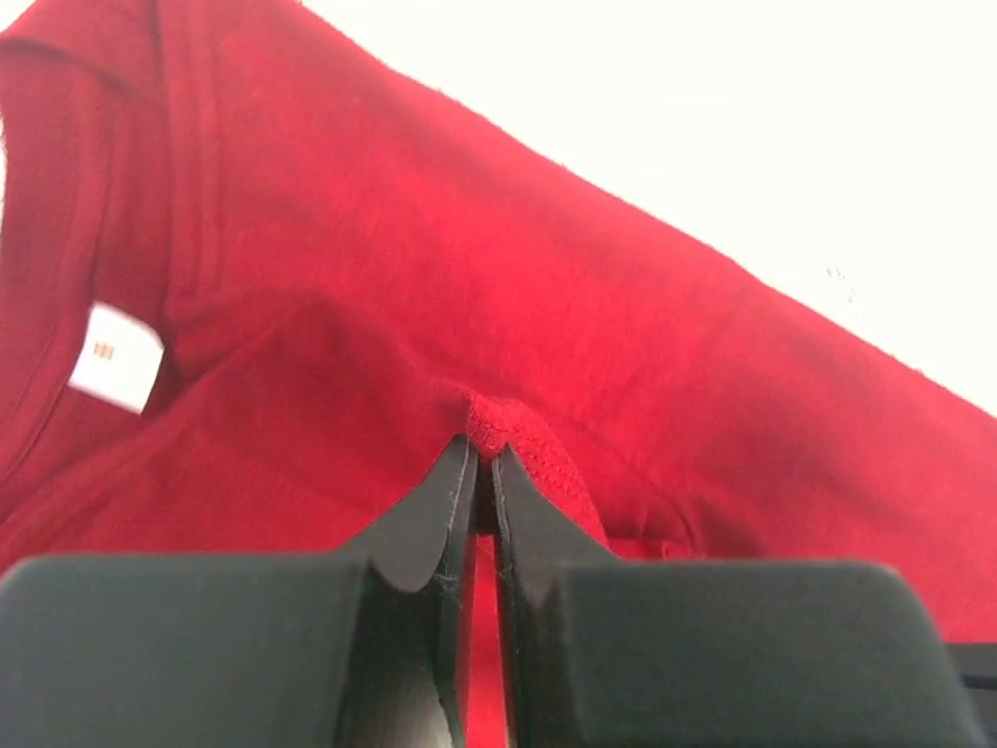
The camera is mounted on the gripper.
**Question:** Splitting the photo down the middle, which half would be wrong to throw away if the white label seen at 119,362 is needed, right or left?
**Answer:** left

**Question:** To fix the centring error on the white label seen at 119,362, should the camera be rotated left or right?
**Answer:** left

